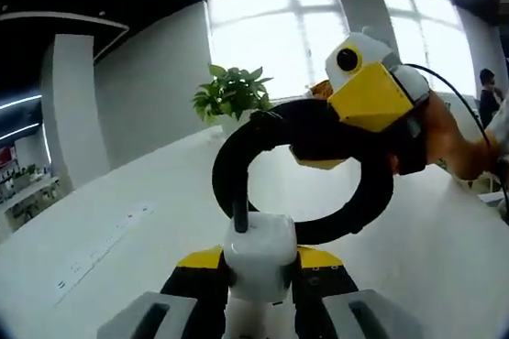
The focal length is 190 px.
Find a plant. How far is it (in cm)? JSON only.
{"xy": [230, 96], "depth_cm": 77.0}
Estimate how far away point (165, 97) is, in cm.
243.4
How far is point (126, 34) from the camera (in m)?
2.159
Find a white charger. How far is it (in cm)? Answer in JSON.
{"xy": [260, 251], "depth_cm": 8.8}
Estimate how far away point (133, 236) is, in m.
0.232
